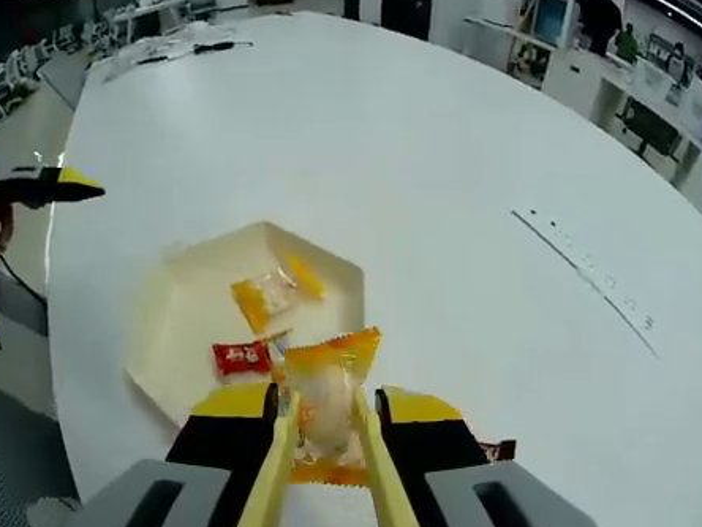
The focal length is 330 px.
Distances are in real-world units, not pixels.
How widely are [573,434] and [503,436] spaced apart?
0.078m

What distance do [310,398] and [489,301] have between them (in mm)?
253

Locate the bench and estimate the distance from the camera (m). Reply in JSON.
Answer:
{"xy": [464, 168], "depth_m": 0.472}

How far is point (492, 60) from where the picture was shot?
2.251 m

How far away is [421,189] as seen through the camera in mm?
431

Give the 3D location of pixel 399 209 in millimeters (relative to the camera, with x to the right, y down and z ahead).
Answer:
(59, -65, 400)

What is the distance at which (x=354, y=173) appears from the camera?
443 mm

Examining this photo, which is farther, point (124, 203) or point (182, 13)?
point (182, 13)

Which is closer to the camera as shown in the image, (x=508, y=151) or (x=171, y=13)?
(x=508, y=151)

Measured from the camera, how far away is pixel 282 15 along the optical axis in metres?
1.356

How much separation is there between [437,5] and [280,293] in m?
2.722

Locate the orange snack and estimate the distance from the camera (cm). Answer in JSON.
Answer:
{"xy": [329, 401], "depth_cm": 12.2}

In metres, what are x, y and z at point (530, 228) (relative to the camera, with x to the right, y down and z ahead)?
(0.238, -0.042, 0.397)

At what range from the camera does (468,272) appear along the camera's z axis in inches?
13.54

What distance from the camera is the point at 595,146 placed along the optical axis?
23.57 inches

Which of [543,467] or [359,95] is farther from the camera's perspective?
[359,95]

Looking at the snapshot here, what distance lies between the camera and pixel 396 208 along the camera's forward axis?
0.403 metres

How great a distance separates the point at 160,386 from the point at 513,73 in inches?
117.17

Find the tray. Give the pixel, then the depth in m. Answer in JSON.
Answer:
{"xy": [171, 333], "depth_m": 0.270}

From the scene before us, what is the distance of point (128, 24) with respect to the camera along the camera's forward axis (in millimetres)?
3136
